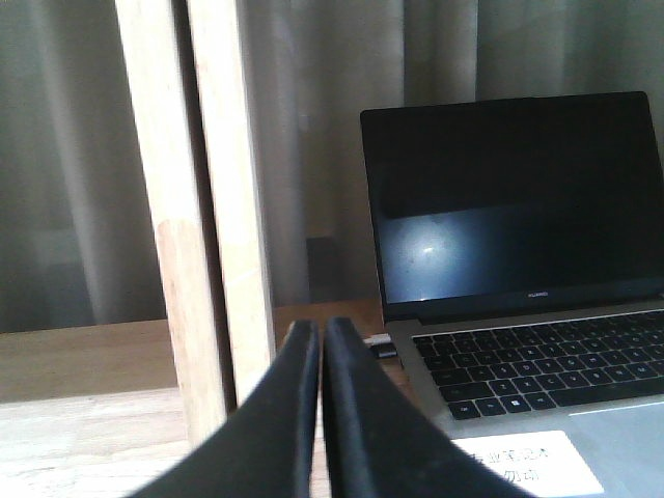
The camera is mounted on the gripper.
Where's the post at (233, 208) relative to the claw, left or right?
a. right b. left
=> b. left
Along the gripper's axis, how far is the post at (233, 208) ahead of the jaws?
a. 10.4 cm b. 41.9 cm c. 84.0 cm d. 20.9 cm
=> a. 10.4 cm
